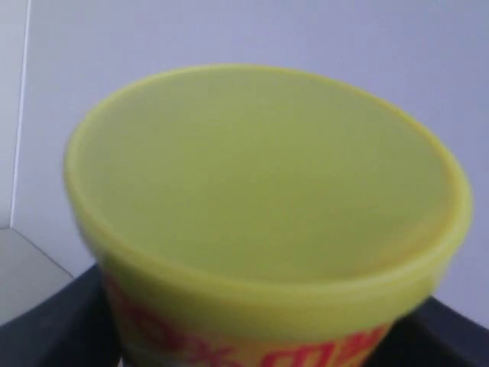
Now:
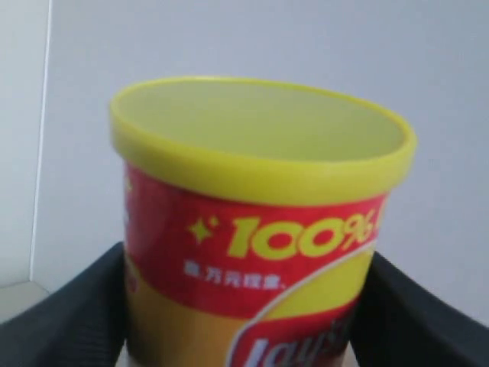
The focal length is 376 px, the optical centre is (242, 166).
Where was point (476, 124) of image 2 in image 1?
[461, 108]
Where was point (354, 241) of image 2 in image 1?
moved
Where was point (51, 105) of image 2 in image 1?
[33, 49]
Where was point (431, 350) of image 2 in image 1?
on the gripper
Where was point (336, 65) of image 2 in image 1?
[326, 32]
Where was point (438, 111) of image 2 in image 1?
[425, 91]
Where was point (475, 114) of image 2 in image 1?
[461, 98]
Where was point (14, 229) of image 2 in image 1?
out of view
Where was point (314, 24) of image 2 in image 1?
out of view
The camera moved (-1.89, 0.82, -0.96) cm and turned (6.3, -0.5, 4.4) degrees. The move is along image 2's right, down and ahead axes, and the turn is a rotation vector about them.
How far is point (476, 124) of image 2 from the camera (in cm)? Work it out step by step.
In image 1: (461, 108)
Lens distortion: small
Corrected for the turn = (461, 108) rotated by (-6.3, 0.5, -4.4) degrees = (459, 133)
Disparity in x = 459 - 476 = -17 px
Pixels from centre = 459 - 242 = 217 px
Depth = (focal length * move right - pixels from centre * move ahead) / disparity = (376 * (-1.89) - 217 * (-0.96)) / (-17) = (-710.64 - (-208.32)) / (-17) = -502.32 / (-17) = 29.5 cm
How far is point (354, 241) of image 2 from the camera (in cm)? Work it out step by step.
In image 1: it moved, so can't triangulate
Estimated depth ~ 8.0 cm
